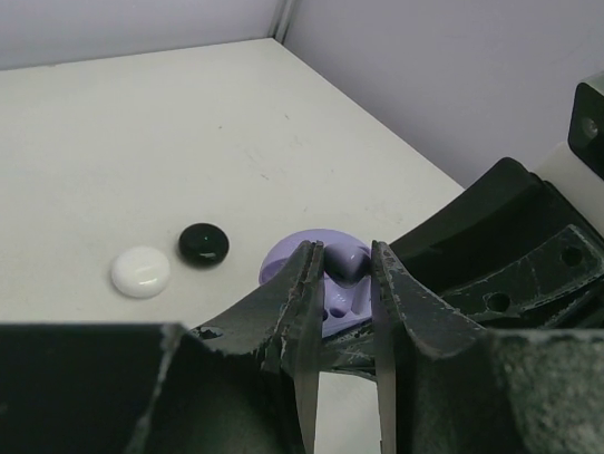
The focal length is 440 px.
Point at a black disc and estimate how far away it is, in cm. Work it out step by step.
Pixel: (204, 244)
Edges: (178, 244), (229, 244)
Apparent span = 229 - 178 = 51 px
Actual span ≈ 4.7 cm
Depth = focal length × actual span / apparent span = 440 × 4.7 / 51 = 40.5 cm
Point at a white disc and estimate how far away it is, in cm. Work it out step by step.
Pixel: (142, 268)
Edges: (140, 247), (140, 297)
Apparent span = 297 - 247 = 50 px
Actual span ≈ 4.6 cm
Depth = focal length × actual span / apparent span = 440 × 4.6 / 50 = 40.5 cm
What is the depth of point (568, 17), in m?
0.593
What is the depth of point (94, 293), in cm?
37.0
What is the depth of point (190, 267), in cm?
42.3
